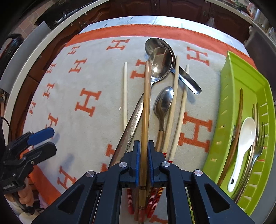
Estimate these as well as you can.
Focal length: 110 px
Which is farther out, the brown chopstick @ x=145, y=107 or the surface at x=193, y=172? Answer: The brown chopstick @ x=145, y=107.
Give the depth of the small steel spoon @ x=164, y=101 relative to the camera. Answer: 13 centimetres.
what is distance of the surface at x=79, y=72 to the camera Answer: 19 centimetres.
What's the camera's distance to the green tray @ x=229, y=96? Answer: 10 centimetres.
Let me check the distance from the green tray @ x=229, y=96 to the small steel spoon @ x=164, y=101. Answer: 9 centimetres.
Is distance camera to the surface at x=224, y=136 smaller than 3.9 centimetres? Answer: No.
